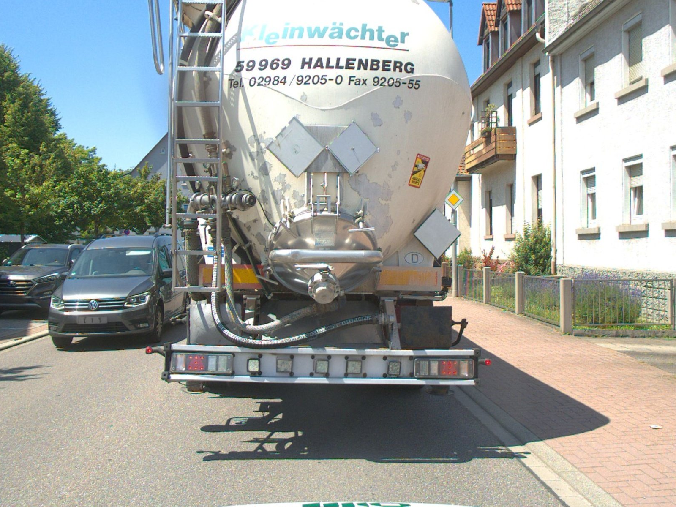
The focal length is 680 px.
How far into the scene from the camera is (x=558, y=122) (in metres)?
19.7

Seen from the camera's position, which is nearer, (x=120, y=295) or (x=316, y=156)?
(x=316, y=156)

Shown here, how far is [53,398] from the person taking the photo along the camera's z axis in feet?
23.7

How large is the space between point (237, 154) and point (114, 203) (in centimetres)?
2279

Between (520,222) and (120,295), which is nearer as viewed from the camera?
(120,295)

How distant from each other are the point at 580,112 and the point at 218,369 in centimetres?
1567

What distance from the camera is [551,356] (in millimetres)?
9494

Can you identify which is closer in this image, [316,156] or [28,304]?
[316,156]

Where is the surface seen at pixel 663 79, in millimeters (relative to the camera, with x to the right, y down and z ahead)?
(6663, -3394, 14132)

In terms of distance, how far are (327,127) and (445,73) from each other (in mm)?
1041

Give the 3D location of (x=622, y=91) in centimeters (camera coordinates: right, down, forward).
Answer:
(648, -352, 1572)

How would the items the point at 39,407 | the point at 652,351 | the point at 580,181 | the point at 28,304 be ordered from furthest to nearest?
the point at 580,181 > the point at 28,304 > the point at 652,351 > the point at 39,407

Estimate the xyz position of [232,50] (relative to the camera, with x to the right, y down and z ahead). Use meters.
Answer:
(-0.81, -1.48, 5.20)

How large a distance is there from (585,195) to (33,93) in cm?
3766

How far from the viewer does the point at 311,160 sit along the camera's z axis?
5.00m

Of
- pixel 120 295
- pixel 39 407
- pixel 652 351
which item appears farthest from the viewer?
pixel 120 295

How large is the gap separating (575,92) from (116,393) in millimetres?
15382

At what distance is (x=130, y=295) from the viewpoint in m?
11.2

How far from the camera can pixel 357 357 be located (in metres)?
5.05

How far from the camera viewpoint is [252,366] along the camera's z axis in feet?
15.5

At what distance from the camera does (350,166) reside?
17.1 ft

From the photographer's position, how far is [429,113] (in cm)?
525

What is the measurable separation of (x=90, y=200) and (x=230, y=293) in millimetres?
22841
